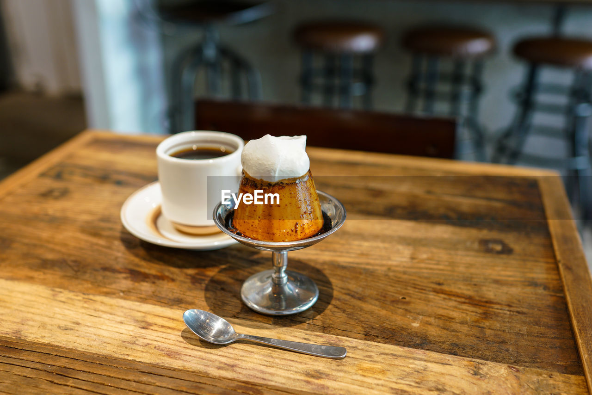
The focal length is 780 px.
What gripper opening do I need for the white coffee cup in cm?
=> 7.1 centimetres
Before I do anything, I need to know how wide the metal dessert stand is. I need it in cm.
=> 10.2 centimetres
Tell which of the wooden chair back and the metal spoon is physically bigger.
=> the wooden chair back
What's the depth to the white saucer in cm?
=> 72.5 centimetres
Which is nearer in depth, the wooden chair back or the white coffee cup?
=> the white coffee cup
Distance from the wooden chair back at 332,127 to the white saucer at 160,226 in cm?
=> 33.5 centimetres
Now find how far the metal dessert stand at 280,279 is from the metal spoon at 228,335. I need it in cm.
=> 7.0 centimetres
